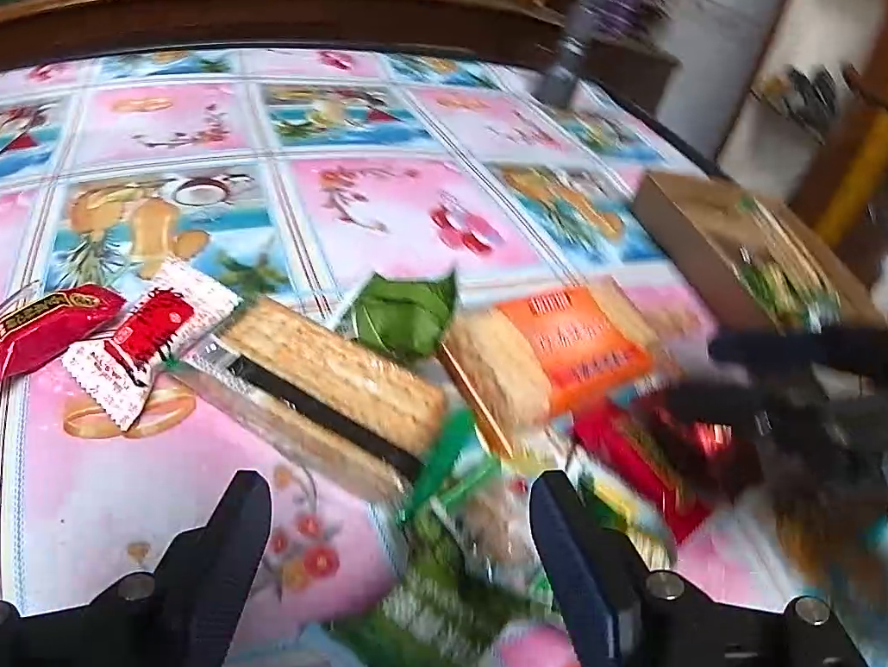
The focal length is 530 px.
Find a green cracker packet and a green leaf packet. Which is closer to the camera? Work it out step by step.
Green cracker packet: at (447, 589), depth ≈ 13.2 cm
Green leaf packet: at (403, 313), depth ≈ 20.9 cm
Comparison: 13.2 < 20.9
Closer: green cracker packet
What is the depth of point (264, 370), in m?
0.18
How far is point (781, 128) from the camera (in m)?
1.12
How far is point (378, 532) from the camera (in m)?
0.17
